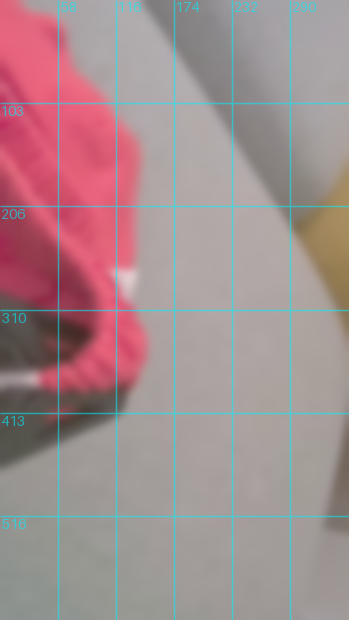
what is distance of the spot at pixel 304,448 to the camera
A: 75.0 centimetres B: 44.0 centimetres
B
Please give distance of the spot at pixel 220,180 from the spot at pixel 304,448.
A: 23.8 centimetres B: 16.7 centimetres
A
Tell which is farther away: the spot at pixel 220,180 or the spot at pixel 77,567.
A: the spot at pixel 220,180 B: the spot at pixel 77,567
A
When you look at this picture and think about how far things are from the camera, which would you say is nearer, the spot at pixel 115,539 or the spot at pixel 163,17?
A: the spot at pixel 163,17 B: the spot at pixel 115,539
B
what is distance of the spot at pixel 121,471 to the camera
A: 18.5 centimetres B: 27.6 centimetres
B
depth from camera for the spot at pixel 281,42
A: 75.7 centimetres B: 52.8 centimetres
B
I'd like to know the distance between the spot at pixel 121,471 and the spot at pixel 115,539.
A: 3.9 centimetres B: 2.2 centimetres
A
